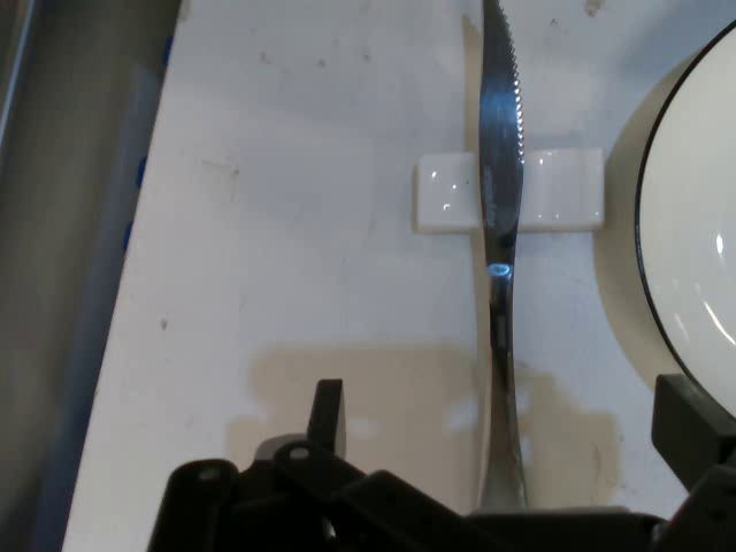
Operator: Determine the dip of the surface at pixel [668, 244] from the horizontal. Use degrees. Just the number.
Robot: 33
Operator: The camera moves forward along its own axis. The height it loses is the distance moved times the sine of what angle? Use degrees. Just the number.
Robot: 78
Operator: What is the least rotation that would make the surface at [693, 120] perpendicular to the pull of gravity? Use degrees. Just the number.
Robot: 39
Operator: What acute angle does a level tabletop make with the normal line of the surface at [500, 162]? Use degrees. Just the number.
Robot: 75
